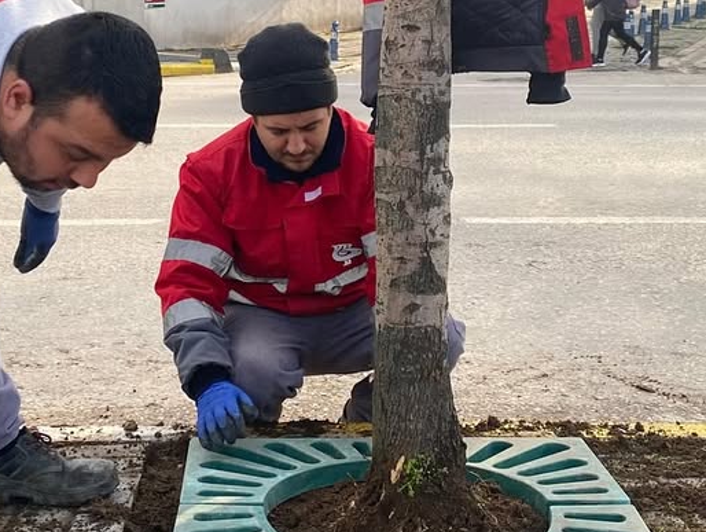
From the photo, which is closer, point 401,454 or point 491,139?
point 401,454

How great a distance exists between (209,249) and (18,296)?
6.95ft

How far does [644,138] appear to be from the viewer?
9865mm

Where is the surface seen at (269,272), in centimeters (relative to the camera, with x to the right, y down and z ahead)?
(-22, 2, 368)

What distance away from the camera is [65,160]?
2387 mm

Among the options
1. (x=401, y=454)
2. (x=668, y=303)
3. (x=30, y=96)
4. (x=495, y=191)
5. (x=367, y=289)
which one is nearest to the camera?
(x=30, y=96)

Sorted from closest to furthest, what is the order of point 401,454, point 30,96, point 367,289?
point 30,96 → point 401,454 → point 367,289

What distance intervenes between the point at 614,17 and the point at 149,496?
14.6 meters

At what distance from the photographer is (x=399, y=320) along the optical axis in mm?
2965

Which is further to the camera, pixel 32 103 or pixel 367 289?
pixel 367 289

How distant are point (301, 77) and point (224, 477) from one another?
0.95m

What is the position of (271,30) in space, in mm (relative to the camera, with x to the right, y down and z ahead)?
(-203, -583, 3389)

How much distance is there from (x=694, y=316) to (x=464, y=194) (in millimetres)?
2437

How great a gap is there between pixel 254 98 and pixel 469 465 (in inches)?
39.8

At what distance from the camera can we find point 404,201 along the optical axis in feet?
9.50

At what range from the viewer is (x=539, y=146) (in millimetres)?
9340

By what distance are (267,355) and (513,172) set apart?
491 centimetres

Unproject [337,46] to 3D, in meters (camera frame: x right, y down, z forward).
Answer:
(-0.21, -2.88, 17.90)

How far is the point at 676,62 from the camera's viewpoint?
1772cm

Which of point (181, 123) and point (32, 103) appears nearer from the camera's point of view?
point (32, 103)

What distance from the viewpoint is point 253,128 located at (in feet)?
11.5

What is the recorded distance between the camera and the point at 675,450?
11.8 feet

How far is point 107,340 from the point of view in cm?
489
